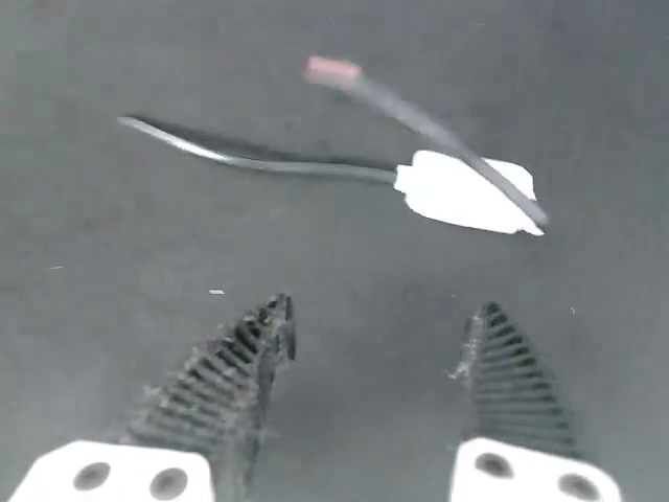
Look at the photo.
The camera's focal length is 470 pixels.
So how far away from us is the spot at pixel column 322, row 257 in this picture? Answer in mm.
238mm
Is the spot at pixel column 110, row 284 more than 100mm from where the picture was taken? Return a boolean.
true
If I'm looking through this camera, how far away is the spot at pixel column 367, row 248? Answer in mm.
238mm
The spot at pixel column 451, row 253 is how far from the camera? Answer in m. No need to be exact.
0.24m
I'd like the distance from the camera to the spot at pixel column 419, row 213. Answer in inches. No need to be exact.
9in
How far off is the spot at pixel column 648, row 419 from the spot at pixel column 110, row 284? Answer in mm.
309mm
